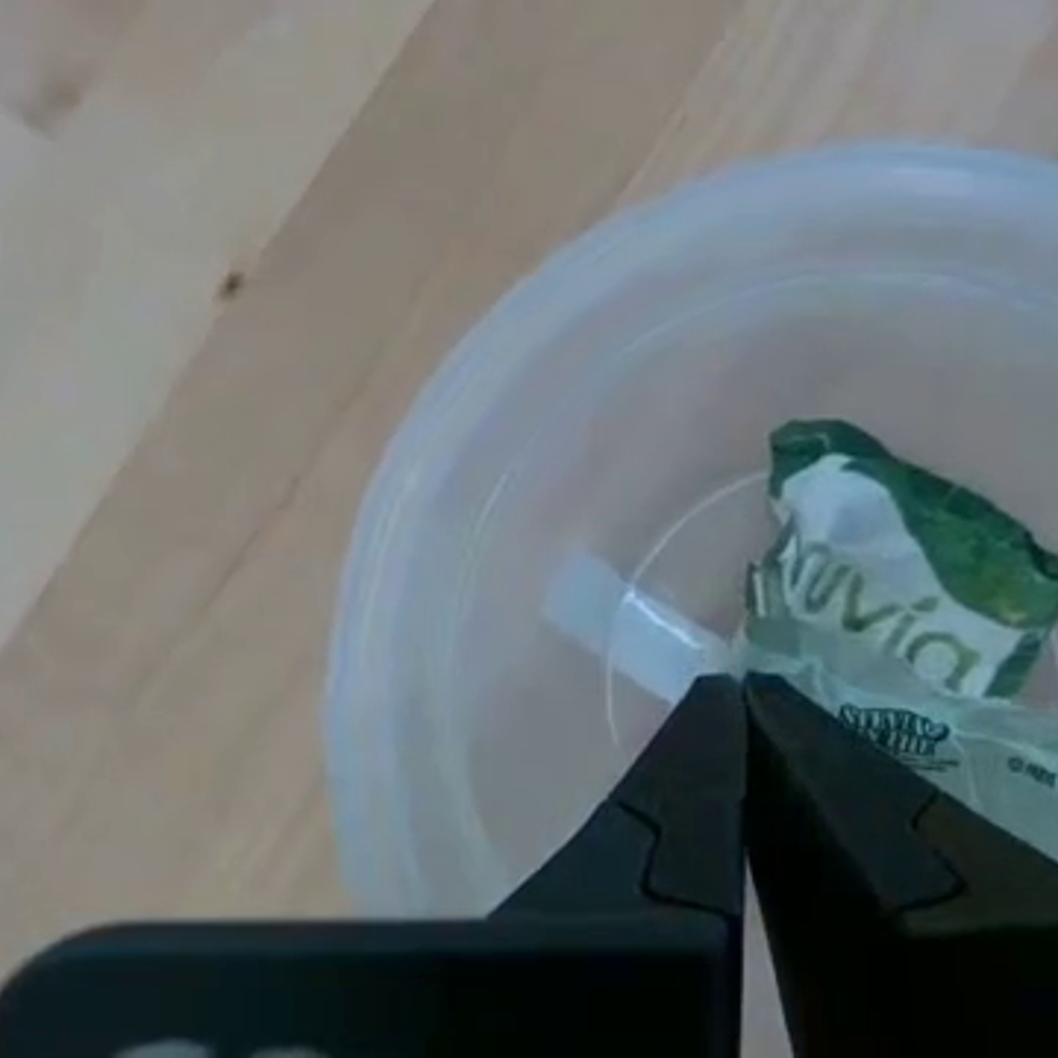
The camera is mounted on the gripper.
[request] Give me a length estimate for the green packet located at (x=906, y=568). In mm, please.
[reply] 40
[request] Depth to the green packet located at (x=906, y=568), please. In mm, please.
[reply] 128
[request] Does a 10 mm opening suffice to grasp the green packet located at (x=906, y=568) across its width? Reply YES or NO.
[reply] NO
